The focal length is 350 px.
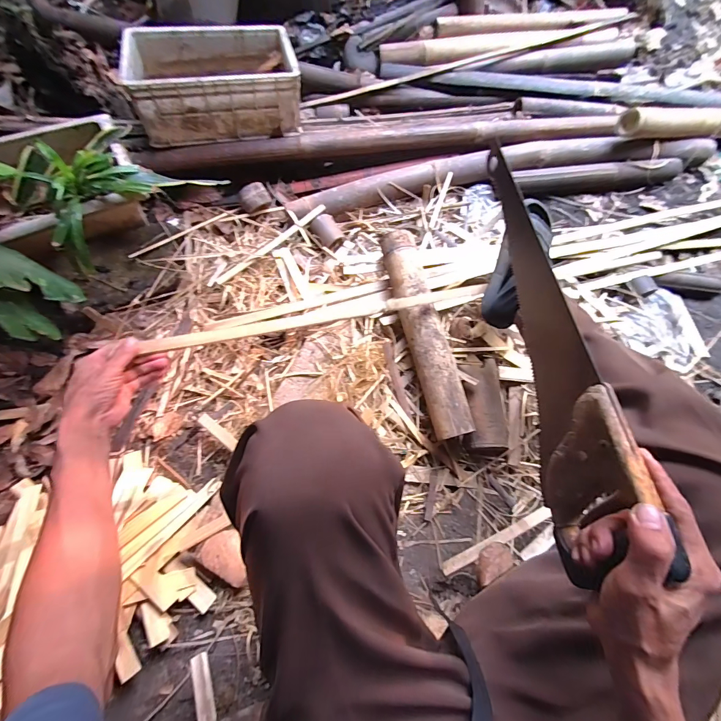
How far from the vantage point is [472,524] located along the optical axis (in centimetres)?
68.4

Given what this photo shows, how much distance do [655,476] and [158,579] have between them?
711mm

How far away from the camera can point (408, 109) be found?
1084 millimetres

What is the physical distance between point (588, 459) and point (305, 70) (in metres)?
1.237

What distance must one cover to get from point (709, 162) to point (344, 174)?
114.7cm

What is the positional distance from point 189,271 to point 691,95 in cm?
156.4

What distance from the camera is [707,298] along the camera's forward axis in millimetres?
878

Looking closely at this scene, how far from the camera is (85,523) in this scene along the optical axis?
0.354 meters

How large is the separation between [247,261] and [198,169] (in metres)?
0.307

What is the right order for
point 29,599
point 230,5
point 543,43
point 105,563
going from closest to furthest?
point 29,599 < point 105,563 < point 230,5 < point 543,43

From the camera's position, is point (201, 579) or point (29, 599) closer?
point (29, 599)

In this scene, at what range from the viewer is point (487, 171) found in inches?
39.39

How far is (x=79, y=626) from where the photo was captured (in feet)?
1.015

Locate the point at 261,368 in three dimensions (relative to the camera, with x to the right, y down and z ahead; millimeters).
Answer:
(-218, 17, 776)

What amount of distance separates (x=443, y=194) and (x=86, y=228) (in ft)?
2.861

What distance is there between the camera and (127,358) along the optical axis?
0.469m

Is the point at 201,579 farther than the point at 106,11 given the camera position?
No

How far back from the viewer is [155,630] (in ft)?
1.850

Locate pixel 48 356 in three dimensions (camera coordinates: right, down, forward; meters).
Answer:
(-0.731, -0.009, 0.829)

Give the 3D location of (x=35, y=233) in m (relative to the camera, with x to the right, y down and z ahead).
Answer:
(-0.707, -0.276, 0.769)

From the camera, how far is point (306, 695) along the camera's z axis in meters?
0.254

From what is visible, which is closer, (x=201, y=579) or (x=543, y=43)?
(x=201, y=579)

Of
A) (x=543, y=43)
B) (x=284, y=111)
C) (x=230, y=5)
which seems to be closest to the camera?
(x=284, y=111)
